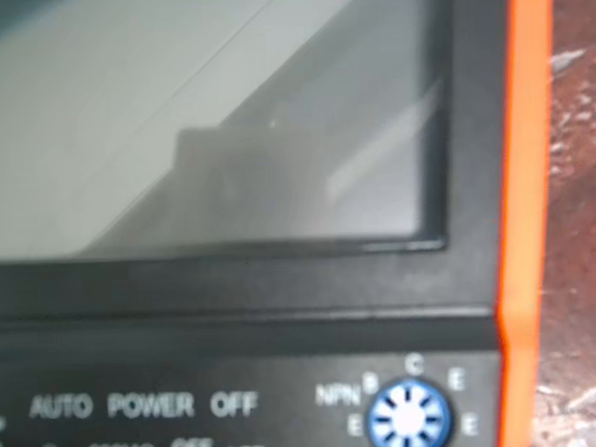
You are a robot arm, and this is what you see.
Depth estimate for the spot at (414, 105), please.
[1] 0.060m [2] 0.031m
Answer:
[1]
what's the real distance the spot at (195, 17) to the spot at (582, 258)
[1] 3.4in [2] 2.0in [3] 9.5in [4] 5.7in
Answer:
[1]
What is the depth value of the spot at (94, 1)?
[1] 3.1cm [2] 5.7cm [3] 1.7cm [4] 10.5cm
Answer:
[2]
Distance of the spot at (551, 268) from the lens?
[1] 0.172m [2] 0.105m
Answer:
[2]
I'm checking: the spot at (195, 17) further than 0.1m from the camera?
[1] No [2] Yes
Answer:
[1]
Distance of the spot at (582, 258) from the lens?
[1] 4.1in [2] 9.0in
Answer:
[1]
